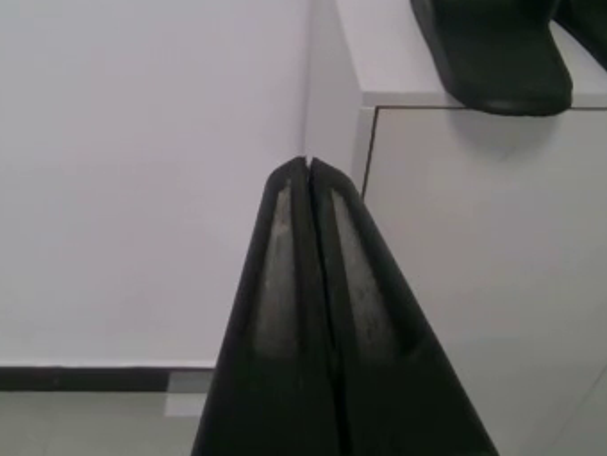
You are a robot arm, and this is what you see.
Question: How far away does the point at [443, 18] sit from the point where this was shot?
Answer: Approximately 0.293 m.

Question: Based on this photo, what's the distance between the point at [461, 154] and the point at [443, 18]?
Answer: It comes to 0.070 m.

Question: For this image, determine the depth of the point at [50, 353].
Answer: Close to 0.745 m.

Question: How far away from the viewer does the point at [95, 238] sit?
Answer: The depth is 0.615 m.

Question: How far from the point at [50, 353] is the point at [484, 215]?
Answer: Approximately 0.630 m.

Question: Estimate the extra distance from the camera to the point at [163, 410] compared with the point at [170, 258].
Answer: Something like 0.152 m.

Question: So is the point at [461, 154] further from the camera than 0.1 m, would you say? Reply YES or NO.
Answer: YES.

